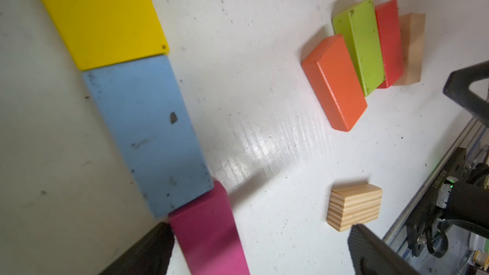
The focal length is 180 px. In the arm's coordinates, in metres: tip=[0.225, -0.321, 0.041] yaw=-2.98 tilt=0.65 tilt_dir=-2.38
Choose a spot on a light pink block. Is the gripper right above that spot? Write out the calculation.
Light pink block: at (201, 222)
Going straight down, the gripper lands at: (240, 208)
Error right in the image ≈ -0.027 m
Error up in the image ≈ 0.007 m, ignoring height (the point only appears below the landing spot because of the viewpoint)
Image right, in the arm's axes = (cos(yaw), sin(yaw)) = (cos(-2.98), sin(-2.98)) = (-0.987, -0.161)
Image up, in the arm's axes = (-sin(yaw), cos(yaw)) = (0.161, -0.987)
Move = error right · image right + error up · image up = -0.027 · (-0.987, -0.161) + 0.007 · (0.161, -0.987) = (0.028, -0.003) m
New position = tip + move = (0.225, -0.321) + (0.028, -0.003) = (0.253, -0.324) m
Distance to move = √(0.028² + (-0.003)²) = 0.028 m
Lined up (within 0.02 m)? 0.028 ≥ 0.02, so no
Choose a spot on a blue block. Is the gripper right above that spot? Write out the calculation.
Blue block: at (134, 89)
Going straight down, the gripper lands at: (240, 208)
Error right in the image ≈ -0.050 m
Error up in the image ≈ 0.068 m
Image right, in the arm's axes = (cos(yaw), sin(yaw)) = (cos(-2.98), sin(-2.98)) = (-0.987, -0.161)
Image up, in the arm's axes = (-sin(yaw), cos(yaw)) = (0.161, -0.987)
Move = error right · image right + error up · image up = -0.050 · (-0.987, -0.161) + 0.068 · (0.161, -0.987) = (0.060, -0.059) m
New position = tip + move = (0.225, -0.321) + (0.060, -0.059) = (0.285, -0.380) m
Distance to move = √(0.060² + (-0.059)²) = 0.084 m
Lined up (within 0.02 m)? 0.084 ≥ 0.02, so no
